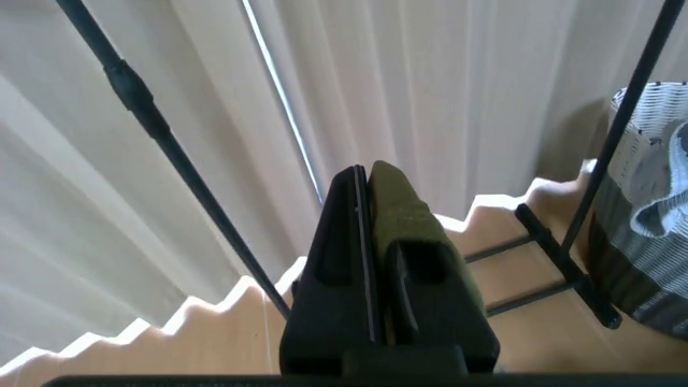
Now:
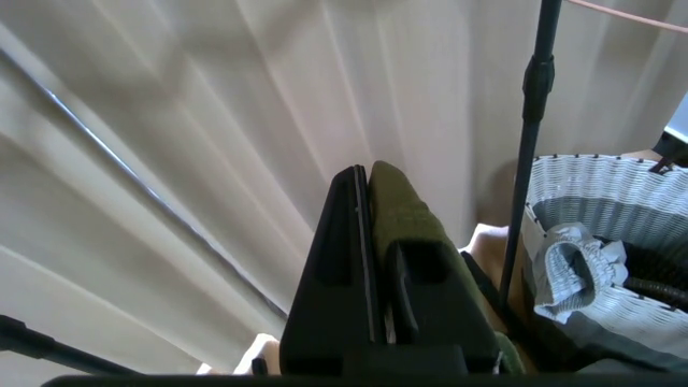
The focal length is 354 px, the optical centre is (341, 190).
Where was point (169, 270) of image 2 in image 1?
[238, 155]
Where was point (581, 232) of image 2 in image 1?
out of view
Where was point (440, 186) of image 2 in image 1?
[515, 118]
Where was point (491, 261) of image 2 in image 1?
[549, 215]
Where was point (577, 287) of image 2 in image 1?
out of view
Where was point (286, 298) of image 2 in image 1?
hidden
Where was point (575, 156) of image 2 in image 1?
[682, 84]
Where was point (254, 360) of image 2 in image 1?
[292, 287]
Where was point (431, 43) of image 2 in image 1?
out of view
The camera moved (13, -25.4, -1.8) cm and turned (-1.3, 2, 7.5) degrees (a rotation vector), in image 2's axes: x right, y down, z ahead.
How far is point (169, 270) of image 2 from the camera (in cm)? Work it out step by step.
Match in image 1: (238, 155)
Lens distortion: small
Corrected for the turn = (238, 155) rotated by (1.3, -2, -7.5) degrees = (220, 161)
Shift in y = 161 - 270 = -109 px
Pixels from centre = 161 - 190 = -29 px
Depth = (focal length * move down - pixels from centre * move ahead) / shift = (354 * (-25.4) - (-29) * (-1.8)) / (-109) = (-8991.6 - 52.2) / (-109) = -9043.8 / (-109) = 83.0 cm
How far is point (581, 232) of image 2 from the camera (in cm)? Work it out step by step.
Match in image 1: out of view, so can't triangulate
Estimated depth: about 57.5 cm
